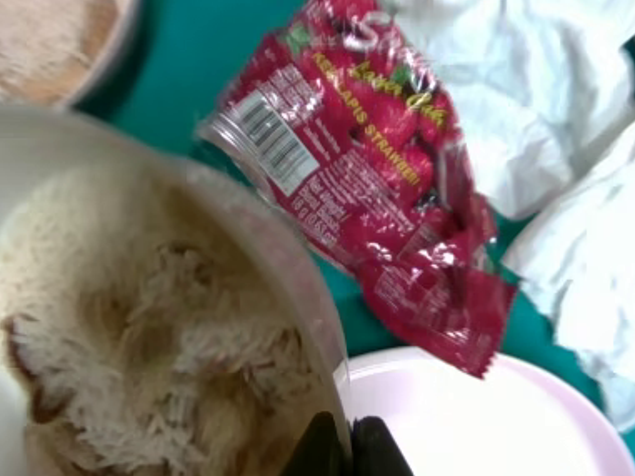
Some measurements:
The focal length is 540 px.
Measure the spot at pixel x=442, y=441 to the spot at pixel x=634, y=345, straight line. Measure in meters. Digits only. 0.084
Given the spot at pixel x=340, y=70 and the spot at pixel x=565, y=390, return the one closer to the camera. spot at pixel x=340, y=70
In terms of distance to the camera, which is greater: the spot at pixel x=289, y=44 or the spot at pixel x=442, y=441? spot at pixel x=442, y=441
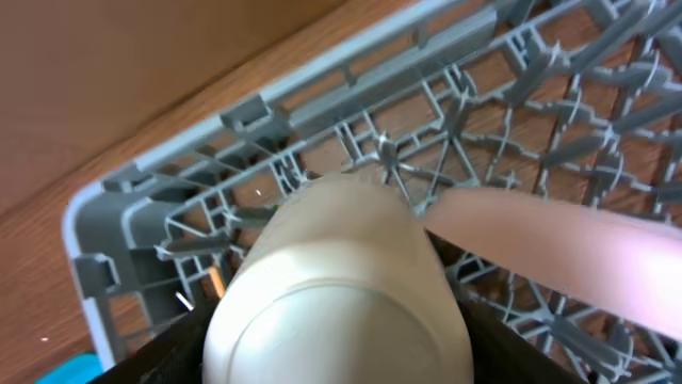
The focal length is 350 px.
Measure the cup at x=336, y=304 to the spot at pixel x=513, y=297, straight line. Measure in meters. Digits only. 0.233
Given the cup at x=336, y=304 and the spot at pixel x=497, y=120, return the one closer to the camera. cup at x=336, y=304
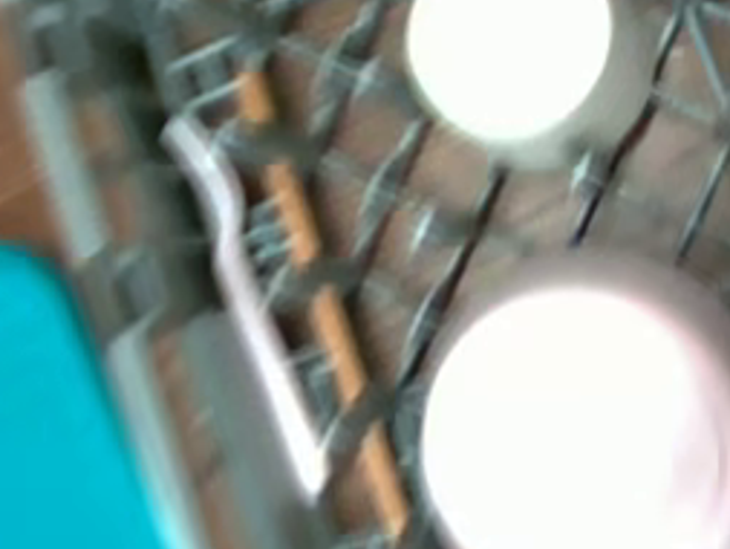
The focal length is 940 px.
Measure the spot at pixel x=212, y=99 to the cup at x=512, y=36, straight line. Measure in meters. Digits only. 0.171
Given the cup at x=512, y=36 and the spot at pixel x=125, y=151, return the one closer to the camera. cup at x=512, y=36
